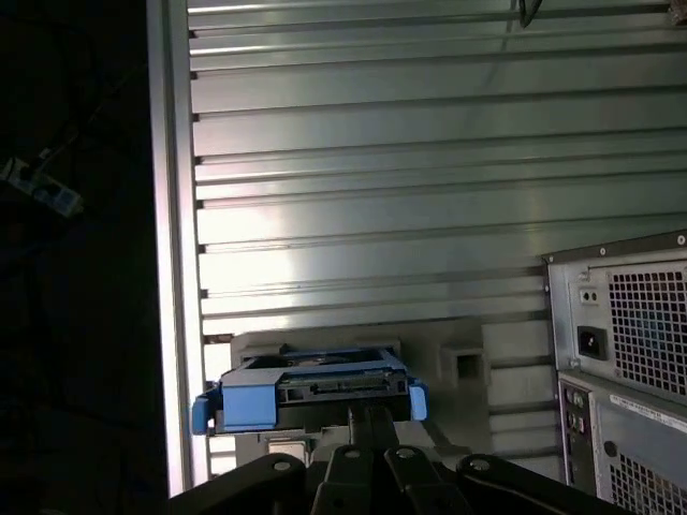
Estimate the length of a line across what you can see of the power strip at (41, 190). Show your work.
Real size ≈ 7.5 cm
Opposite edges: (36, 200), (49, 177)
Apparent size = √((49 - 36)² + (200 - 177)²) = 26 px
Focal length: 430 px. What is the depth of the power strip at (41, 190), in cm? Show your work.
Distance from the camera = focal length · real size / apparent size = 430 · 7.5 / 26 = 124.0 cm
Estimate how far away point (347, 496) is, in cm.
8.8
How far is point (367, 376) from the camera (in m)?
0.226
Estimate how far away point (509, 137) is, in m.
0.381
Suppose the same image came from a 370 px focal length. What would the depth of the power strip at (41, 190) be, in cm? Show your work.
Distance from the camera = focal length · real size / apparent size = 370 · 7.5 / 26 = 106.7 cm
